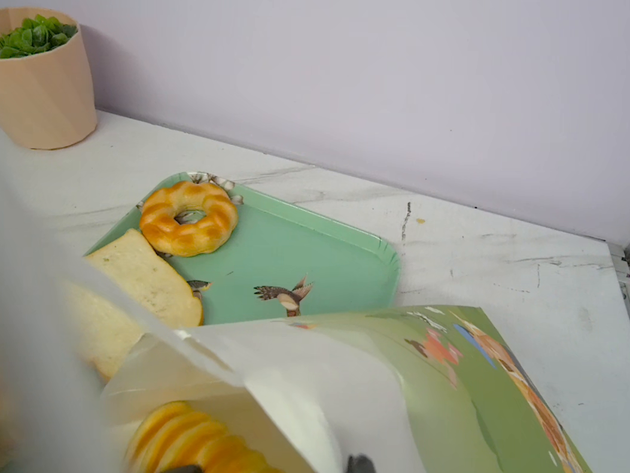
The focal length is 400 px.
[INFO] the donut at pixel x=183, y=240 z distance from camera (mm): 426
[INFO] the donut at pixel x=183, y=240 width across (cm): 10.2
